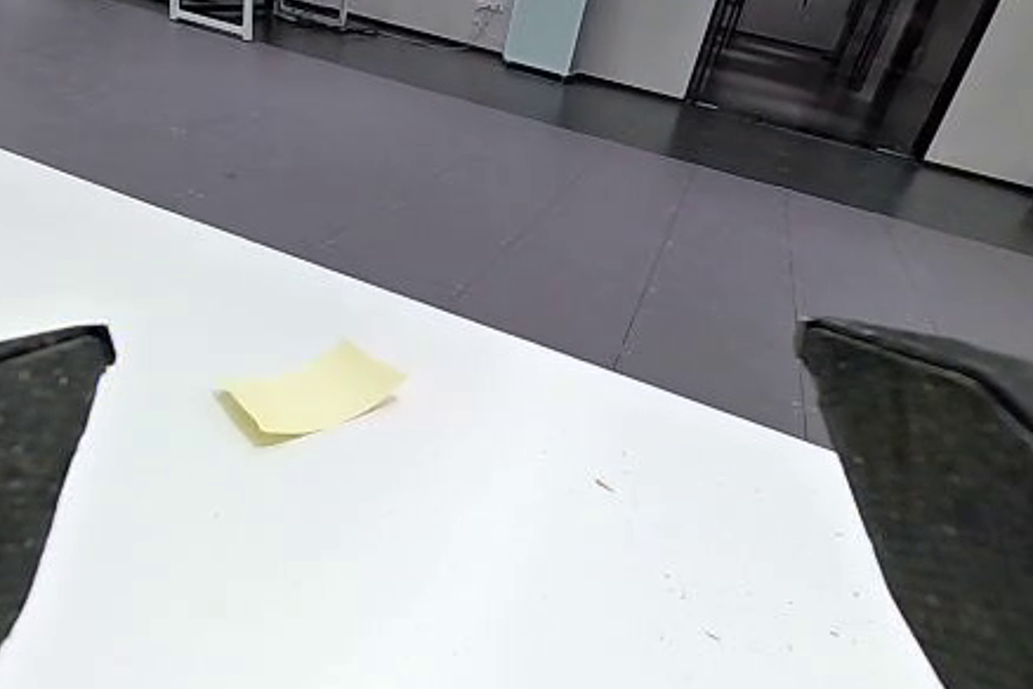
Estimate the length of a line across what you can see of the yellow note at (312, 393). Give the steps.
Real size ≈ 9.5 cm
Opposite edges: (237, 420), (393, 366)
Size in pixels = sqrt((393 - 237)^2 + (420 - 366)^2) = 165 px
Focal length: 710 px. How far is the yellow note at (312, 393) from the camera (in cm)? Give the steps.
Distance from the camera = focal length * real size / size in pixels = 710 * 9.5 / 165 = 40.9 cm
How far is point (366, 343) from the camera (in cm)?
44.7
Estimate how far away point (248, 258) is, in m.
0.519
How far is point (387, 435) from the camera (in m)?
0.367
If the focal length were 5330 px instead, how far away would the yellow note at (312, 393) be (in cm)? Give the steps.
Distance from the camera = focal length * real size / size in pixels = 5330 * 9.5 / 165 = 306.9 cm
